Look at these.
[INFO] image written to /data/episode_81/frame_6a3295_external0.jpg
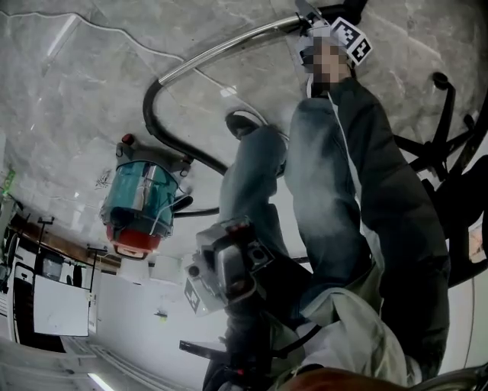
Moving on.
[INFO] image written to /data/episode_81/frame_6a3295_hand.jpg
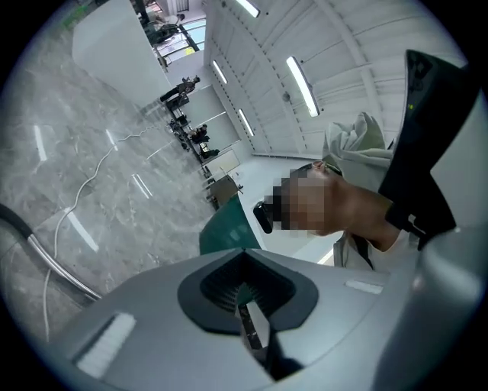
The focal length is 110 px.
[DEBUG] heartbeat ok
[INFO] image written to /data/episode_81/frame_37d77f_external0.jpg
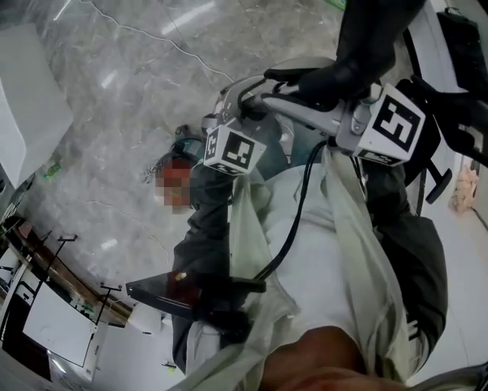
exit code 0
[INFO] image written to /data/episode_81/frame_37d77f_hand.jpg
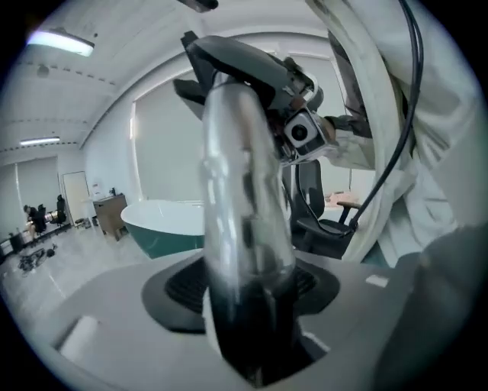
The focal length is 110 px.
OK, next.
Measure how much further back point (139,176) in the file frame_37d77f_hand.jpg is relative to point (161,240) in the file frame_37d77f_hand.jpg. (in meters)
0.95m
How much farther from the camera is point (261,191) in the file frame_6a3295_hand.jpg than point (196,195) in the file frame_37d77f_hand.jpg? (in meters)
1.36m
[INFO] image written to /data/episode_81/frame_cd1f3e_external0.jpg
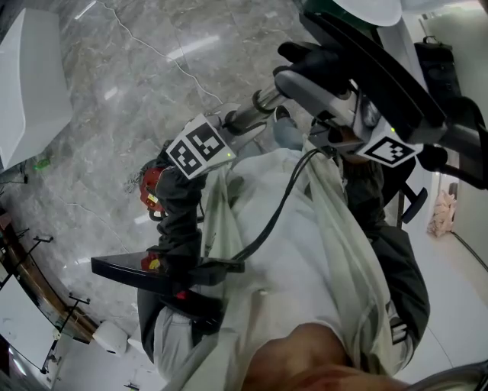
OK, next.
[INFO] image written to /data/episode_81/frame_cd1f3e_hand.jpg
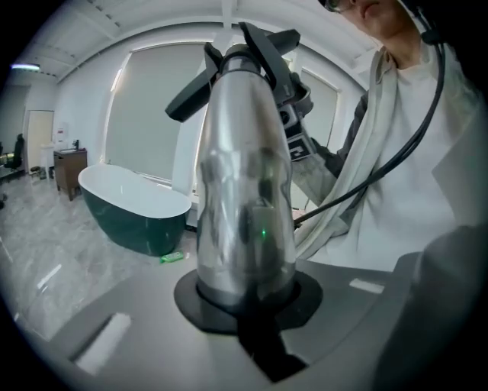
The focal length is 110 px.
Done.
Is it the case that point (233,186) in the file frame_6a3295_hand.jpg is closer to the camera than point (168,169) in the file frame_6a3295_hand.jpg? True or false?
false
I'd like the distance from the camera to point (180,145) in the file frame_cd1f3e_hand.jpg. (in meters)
1.19m
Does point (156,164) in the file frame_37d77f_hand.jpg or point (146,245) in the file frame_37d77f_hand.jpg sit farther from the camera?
point (156,164) in the file frame_37d77f_hand.jpg
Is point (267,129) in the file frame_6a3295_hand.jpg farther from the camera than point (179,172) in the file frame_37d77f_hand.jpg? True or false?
true
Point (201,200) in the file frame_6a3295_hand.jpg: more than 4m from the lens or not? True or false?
false
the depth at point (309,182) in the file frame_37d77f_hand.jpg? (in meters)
0.95m
